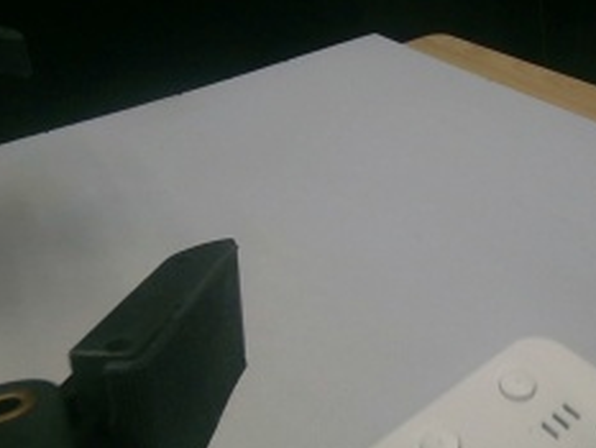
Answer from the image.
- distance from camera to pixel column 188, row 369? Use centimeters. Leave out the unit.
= 8
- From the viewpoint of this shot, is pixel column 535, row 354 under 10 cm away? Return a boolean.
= False
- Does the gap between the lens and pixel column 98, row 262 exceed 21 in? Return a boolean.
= False
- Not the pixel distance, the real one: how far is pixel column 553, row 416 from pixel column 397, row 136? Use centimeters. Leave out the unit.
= 30
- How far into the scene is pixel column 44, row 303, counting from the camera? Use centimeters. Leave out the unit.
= 35
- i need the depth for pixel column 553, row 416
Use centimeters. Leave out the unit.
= 20
